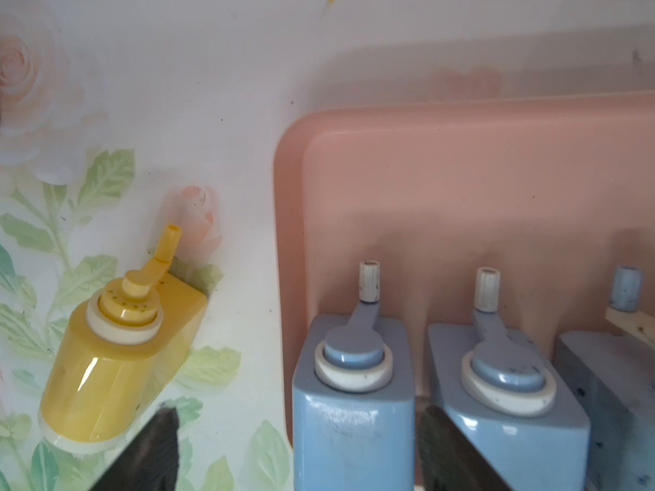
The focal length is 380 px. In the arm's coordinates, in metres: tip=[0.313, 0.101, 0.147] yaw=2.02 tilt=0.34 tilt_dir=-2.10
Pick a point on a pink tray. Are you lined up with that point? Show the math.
Pink tray: at (525, 160)
Where the gripper would land: (344, 256)
Offset right in the picture ≈ 0.094 m
Offset up in the picture ≈ 0.056 m
Picture right, in the arm's axes = (cos(yaw), sin(yaw)) = (cos(2.02), sin(2.02)) = (-0.434, 0.901)
Picture up, in the arm's axes = (-sin(yaw), cos(yaw)) = (-0.901, -0.434)
Move = offset right × picture right + offset up × picture up = 0.094 × (-0.434, 0.901) + 0.056 × (-0.901, -0.434) = (-0.091, 0.060) m
Goal = tip + move = (0.313, 0.101) + (-0.091, 0.060) = (0.222, 0.161) m
Distance to move = √((-0.091)² + 0.060²) = 0.109 m
Lined up (within 0.02 m)? 0.109 ≥ 0.02, so no
